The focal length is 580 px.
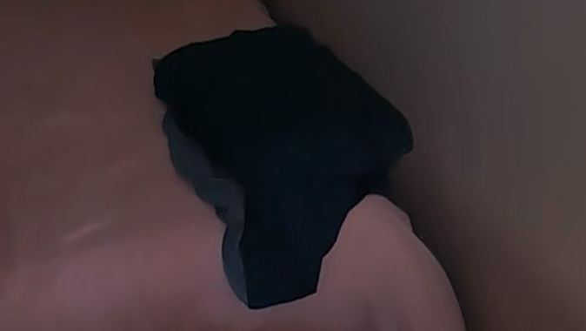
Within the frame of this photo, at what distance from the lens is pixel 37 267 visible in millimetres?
829

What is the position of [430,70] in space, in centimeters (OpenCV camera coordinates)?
(18.1, -12.4, 75.9)

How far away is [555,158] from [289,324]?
0.438 metres

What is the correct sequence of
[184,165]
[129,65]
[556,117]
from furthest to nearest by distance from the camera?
[129,65] → [184,165] → [556,117]

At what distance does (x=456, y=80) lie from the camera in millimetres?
734

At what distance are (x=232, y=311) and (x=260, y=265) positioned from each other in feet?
0.258

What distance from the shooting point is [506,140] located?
78.0cm

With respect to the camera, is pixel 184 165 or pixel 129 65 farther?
pixel 129 65

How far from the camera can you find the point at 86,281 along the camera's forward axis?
835mm

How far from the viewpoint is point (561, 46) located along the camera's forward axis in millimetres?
608

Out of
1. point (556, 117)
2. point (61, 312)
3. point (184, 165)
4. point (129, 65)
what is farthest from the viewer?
point (129, 65)

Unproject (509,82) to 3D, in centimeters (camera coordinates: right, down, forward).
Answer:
(26.0, -9.9, 69.0)

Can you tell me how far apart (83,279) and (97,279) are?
0.019m

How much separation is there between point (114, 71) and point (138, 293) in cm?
113.8

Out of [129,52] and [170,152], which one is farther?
[129,52]

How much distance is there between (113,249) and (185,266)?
0.111 m

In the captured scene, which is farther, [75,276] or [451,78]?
[75,276]

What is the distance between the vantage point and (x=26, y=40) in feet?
6.062

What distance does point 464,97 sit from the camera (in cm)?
75.5

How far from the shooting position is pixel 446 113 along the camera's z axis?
31.73 inches

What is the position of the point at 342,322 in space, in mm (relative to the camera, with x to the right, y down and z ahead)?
(75, 236, 867)

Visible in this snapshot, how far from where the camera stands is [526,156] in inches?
31.11

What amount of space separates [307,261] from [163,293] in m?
0.216
